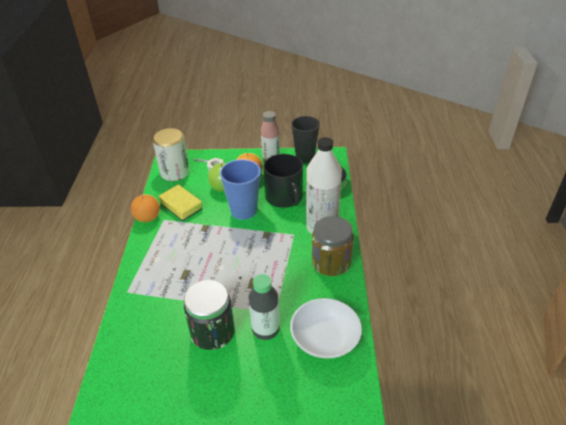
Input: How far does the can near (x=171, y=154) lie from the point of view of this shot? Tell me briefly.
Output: Roughly 1.204m.
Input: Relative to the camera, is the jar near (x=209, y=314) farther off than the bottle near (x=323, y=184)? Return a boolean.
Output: false
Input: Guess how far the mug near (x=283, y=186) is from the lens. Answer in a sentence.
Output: The depth is 1.136m.
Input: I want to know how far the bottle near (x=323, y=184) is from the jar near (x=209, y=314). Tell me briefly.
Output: Around 0.344m, point to point.
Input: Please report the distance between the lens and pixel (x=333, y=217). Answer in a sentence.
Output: The depth is 1.008m.
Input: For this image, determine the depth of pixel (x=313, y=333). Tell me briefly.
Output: Roughly 0.922m.
